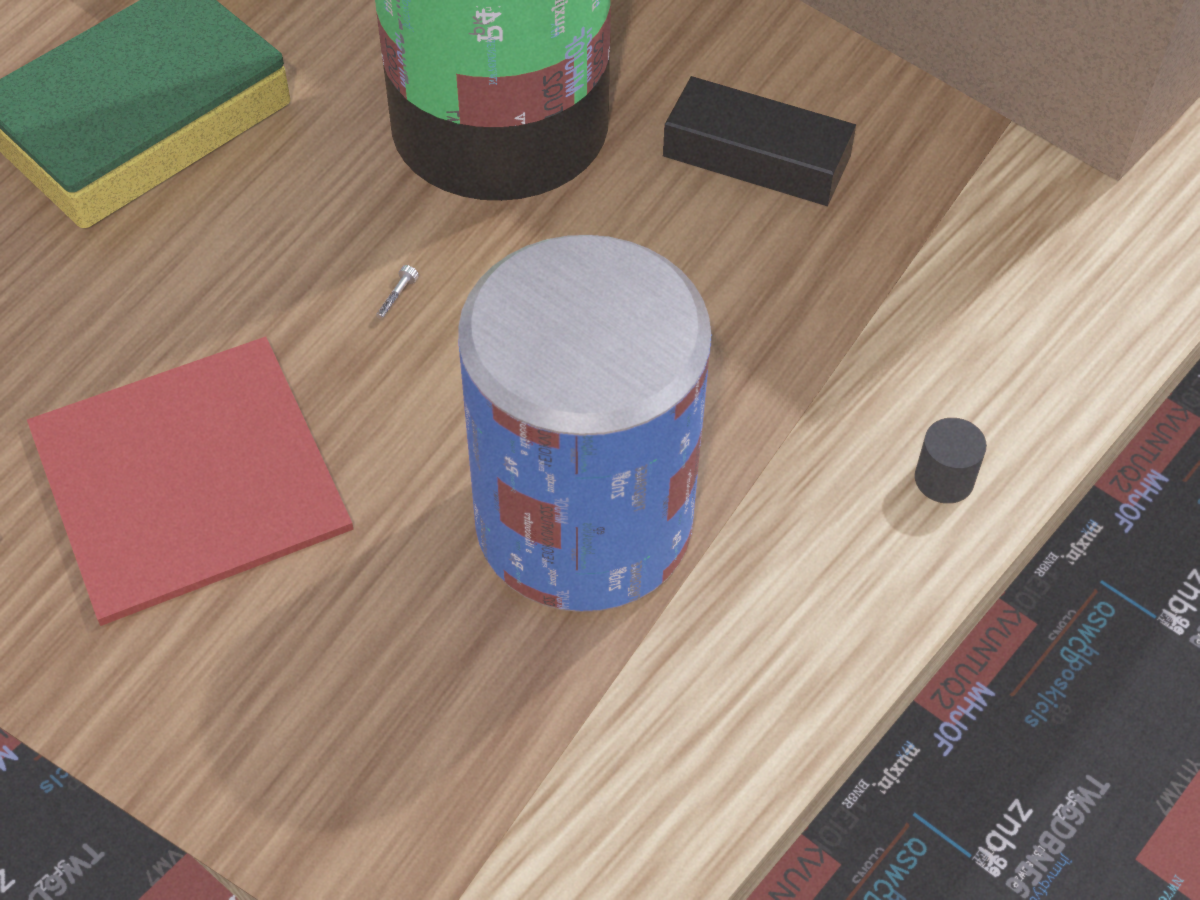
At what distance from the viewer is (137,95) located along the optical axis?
0.680m

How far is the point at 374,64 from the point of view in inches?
28.70

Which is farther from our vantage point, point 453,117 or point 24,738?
point 453,117

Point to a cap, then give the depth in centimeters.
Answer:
[950,460], 59.3 centimeters

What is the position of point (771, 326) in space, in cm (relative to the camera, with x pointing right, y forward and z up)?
(6.4, 65.2, 4.6)

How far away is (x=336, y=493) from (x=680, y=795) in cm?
15.8

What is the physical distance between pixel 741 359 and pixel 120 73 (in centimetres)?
26.8

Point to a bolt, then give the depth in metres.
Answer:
(405, 278), 0.657 metres

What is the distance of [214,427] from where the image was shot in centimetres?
61.8

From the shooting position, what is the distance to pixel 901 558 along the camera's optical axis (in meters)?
0.597

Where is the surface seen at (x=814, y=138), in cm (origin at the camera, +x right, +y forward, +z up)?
(8.3, 68.0, 12.0)

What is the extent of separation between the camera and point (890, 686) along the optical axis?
1.868ft

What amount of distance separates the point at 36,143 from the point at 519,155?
0.598 feet

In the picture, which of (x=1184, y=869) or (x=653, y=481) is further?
(x=1184, y=869)

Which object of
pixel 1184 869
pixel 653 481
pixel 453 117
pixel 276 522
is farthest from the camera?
pixel 1184 869

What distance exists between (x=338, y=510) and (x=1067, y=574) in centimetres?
90.4

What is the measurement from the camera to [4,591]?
585mm

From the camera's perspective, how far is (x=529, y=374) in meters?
0.501

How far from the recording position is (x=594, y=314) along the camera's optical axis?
513 mm
